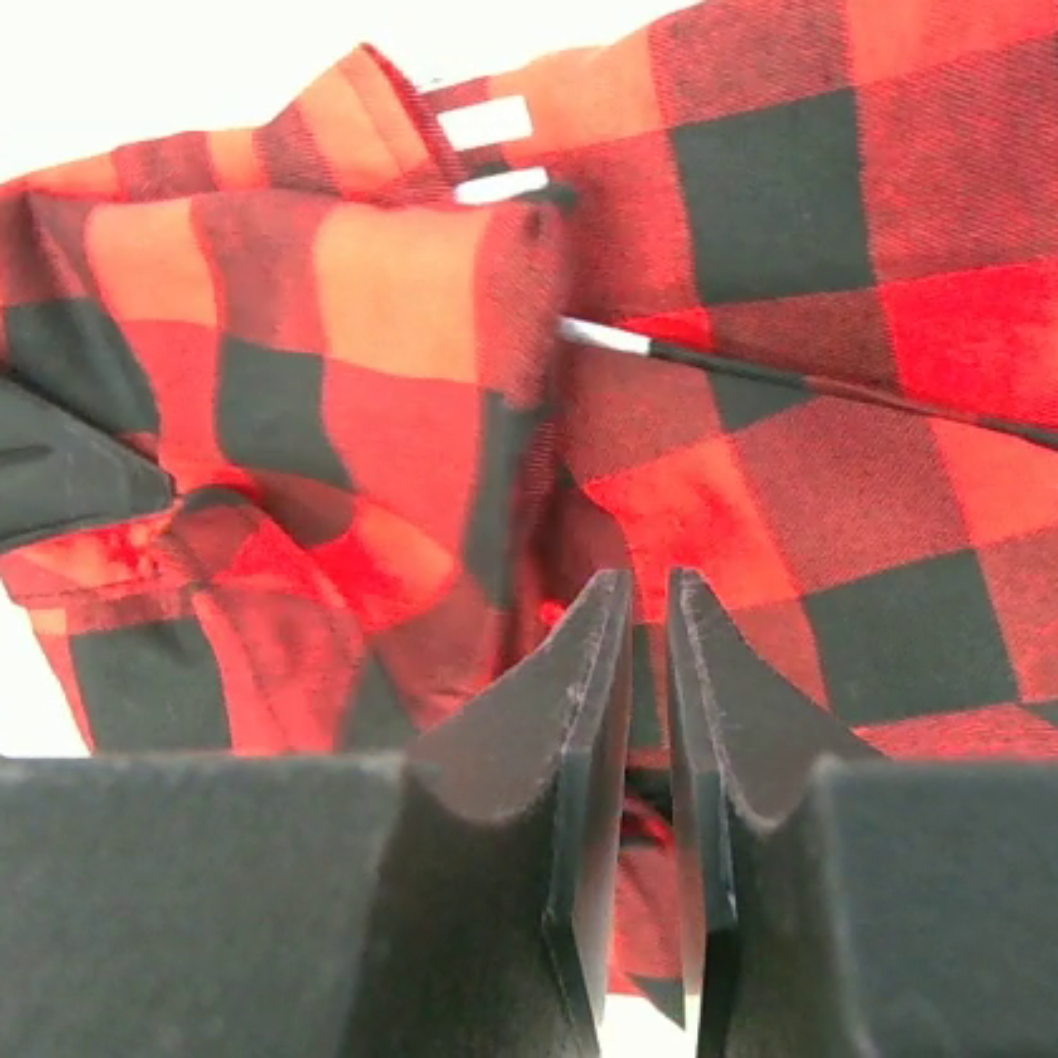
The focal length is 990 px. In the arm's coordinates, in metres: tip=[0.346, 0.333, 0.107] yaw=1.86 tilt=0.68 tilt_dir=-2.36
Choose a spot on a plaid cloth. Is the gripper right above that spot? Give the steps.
Plaid cloth: pixel (1026, 240)
Where the gripper would land: (752, 483)
Offset right in the image ≈ 0.048 m
Offset up in the image ≈ 0.049 m
Image right, in the arm's axes = (cos(yaw), sin(yaw)) = (cos(1.86), sin(1.86)) = (-0.285, 0.958)
Image up, in the arm's axes = (-sin(yaw), cos(yaw)) = (-0.958, -0.285)
Move = offset right × image right + offset up × image up = 0.048 × (-0.285, 0.958) + 0.049 × (-0.958, -0.285) = (-0.061, 0.032) m
New position = tip + move = (0.346, 0.333) + (-0.061, 0.032) = (0.285, 0.365) m
Distance to move = √((-0.061)² + 0.032²) = 0.069 m
Lined up (within 0.02 m)? 0.069 ≥ 0.02, so no
